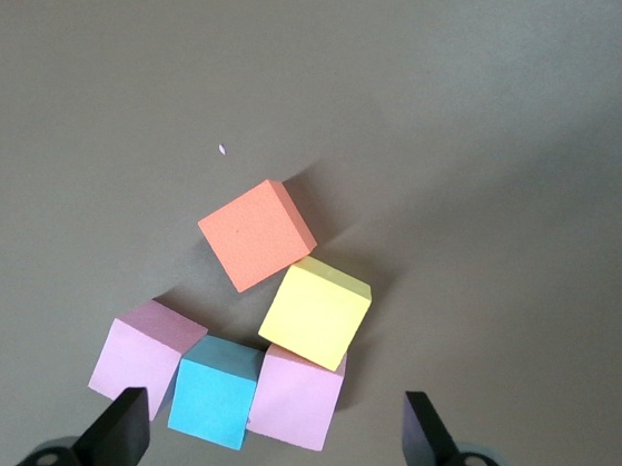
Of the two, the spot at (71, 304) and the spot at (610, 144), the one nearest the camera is the spot at (610, 144).
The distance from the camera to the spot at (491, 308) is 35 cm.
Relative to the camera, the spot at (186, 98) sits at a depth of 36 cm.
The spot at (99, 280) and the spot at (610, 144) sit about 43 cm from each other.
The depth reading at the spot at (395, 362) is 36 cm.
